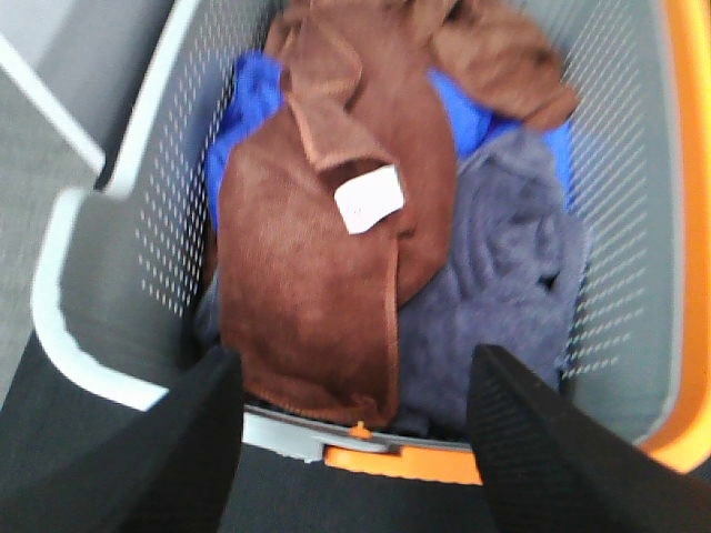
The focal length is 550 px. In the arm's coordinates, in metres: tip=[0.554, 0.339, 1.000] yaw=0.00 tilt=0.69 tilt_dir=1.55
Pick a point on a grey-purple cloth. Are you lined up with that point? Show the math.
Grey-purple cloth: at (500, 289)
Going straight down, the gripper lands at: (341, 408)
Gap right in the picture ≈ 0.092 m
Gap up in the picture ≈ 0.069 m
Picture right, in the arm's axes = (cos(yaw), sin(yaw)) = (cos(0.00), sin(0.00)) = (1.000, 0.000)
Picture up, in the arm's axes = (-sin(yaw), cos(yaw)) = (0.000, 1.000)
Move = gap right × picture right + gap up × picture up = 0.092 × (1.000, 0.000) + 0.069 × (0.000, 1.000) = (0.092, 0.069) m
New position = tip + move = (0.554, 0.339) + (0.092, 0.069) = (0.646, 0.408) m
Distance to move = √(0.092² + 0.069²) = 0.115 m
Lined up (within 0.02 m)? 0.115 ≥ 0.02, so no
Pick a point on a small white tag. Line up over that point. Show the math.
Small white tag: at (369, 200)
Going straight down, the gripper lands at: (341, 408)
Gap right in the picture ≈ 0.013 m
Gap up in the picture ≈ 0.106 m
Picture right, in the arm's axes = (cos(yaw), sin(yaw)) = (cos(0.00), sin(0.00)) = (1.000, 0.000)
Picture up, in the arm's axes = (-sin(yaw), cos(yaw)) = (0.000, 1.000)
Move = gap right × picture right + gap up × picture up = 0.013 × (1.000, 0.000) + 0.106 × (0.000, 1.000) = (0.013, 0.106) m
New position = tip + move = (0.554, 0.339) + (0.013, 0.106) = (0.567, 0.445) m
Distance to move = √(0.013² + 0.106²) = 0.107 m
Lined up before moving (within 0.02 m)? 0.107 ≥ 0.02, so no
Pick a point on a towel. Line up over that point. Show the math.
Towel: at (323, 255)
Going straight down, the gripper lands at: (341, 408)
Gap right in the picture ≈ -0.011 m
Gap up in the picture ≈ 0.081 m
Picture right, in the arm's axes = (cos(yaw), sin(yaw)) = (cos(0.00), sin(0.00)) = (1.000, 0.000)
Picture up, in the arm's axes = (-sin(yaw), cos(yaw)) = (0.000, 1.000)
Move = gap right × picture right + gap up × picture up = -0.011 × (1.000, 0.000) + 0.081 × (0.000, 1.000) = (-0.011, 0.081) m
New position = tip + move = (0.554, 0.339) + (-0.011, 0.081) = (0.543, 0.420) m
Distance to move = √((-0.011)² + 0.081²) = 0.082 m
Lined up before moving (within 0.02 m)? 0.082 ≥ 0.02, so no
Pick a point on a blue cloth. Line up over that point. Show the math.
Blue cloth: at (250, 106)
Going straight down, the gripper lands at: (341, 408)
Gap right in the picture ≈ -0.064 m
Gap up in the picture ≈ 0.200 m
Picture right, in the arm's axes = (cos(yaw), sin(yaw)) = (cos(0.00), sin(0.00)) = (1.000, 0.000)
Picture up, in the arm's axes = (-sin(yaw), cos(yaw)) = (0.000, 1.000)
Move = gap right × picture right + gap up × picture up = -0.064 × (1.000, 0.000) + 0.200 × (0.000, 1.000) = (-0.064, 0.200) m
New position = tip + move = (0.554, 0.339) + (-0.064, 0.200) = (0.490, 0.539) m
Distance to move = √((-0.064)² + 0.200²) = 0.210 m
Lined up before moving (within 0.02 m)? 0.210 ≥ 0.02, so no
